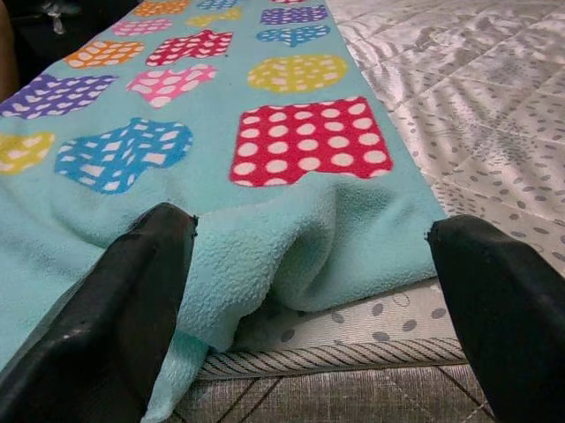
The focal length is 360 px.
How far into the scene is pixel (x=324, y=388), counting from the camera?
6.6 in
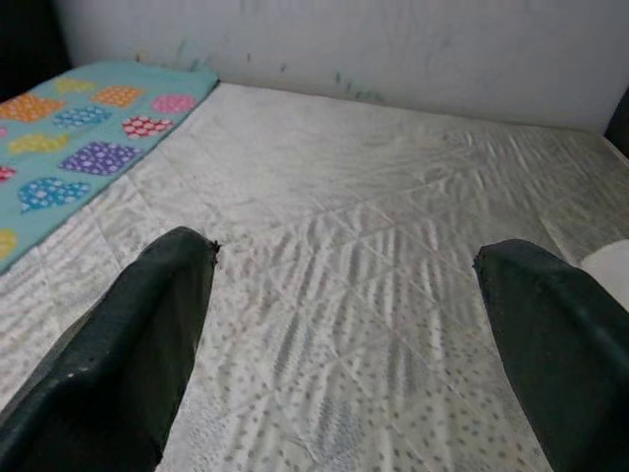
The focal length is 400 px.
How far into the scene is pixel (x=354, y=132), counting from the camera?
42.3 in
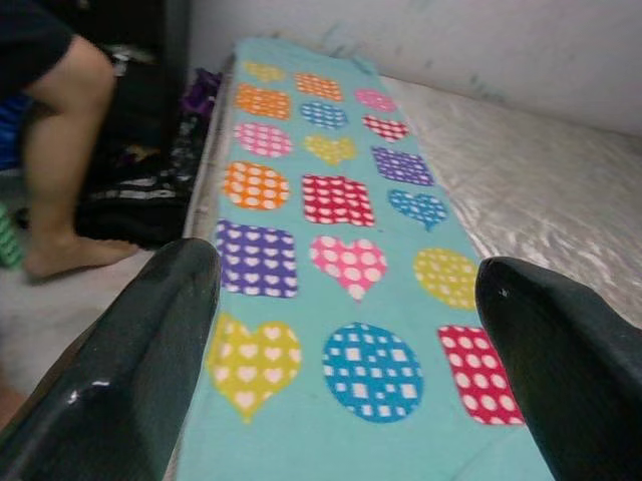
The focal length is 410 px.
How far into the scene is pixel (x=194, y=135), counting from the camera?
40.0 in
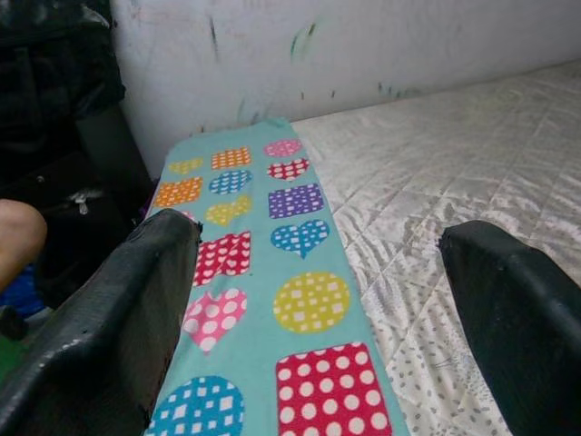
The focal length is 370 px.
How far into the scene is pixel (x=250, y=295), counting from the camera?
25.6 in
